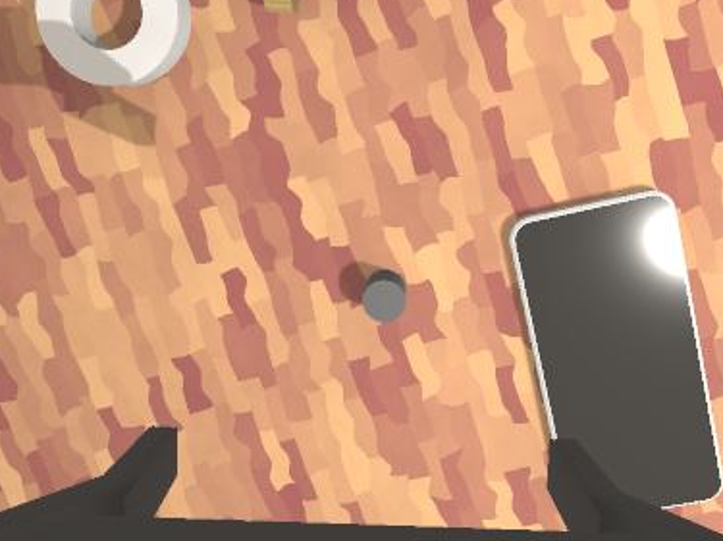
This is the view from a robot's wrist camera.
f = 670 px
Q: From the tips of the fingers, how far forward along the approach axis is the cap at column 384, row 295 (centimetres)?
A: 16.7
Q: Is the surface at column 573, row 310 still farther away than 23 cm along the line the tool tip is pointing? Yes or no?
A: no
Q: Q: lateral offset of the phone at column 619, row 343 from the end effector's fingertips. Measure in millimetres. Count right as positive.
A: 116
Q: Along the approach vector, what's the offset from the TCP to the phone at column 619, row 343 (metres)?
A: 0.173
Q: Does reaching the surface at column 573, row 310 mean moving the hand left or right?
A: right
